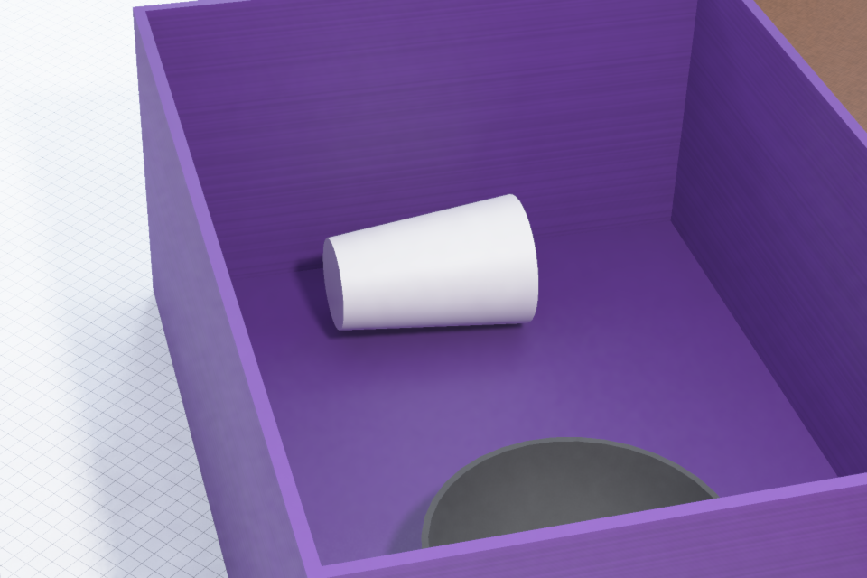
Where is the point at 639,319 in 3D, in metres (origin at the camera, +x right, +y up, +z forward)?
(0.109, -0.016, 1.014)

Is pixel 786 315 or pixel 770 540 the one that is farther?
pixel 786 315

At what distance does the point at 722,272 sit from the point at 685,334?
45 mm

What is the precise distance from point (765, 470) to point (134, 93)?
487mm

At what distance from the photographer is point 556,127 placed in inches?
40.55

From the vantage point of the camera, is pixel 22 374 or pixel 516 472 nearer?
pixel 516 472

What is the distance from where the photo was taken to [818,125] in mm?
885

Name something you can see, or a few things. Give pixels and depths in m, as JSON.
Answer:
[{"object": "cup", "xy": [435, 270], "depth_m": 0.957}]

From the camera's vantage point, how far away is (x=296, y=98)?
0.976 meters

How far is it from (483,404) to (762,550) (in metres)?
0.300

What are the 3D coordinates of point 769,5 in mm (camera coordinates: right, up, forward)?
(456, 385, 2603)

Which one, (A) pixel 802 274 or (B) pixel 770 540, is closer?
(B) pixel 770 540

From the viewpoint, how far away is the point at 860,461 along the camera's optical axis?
35.07 inches

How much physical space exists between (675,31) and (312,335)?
25.0cm

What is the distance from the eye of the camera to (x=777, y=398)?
3.160ft

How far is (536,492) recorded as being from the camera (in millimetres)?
864

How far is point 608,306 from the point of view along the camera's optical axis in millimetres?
1022

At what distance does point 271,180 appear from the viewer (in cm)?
100.1
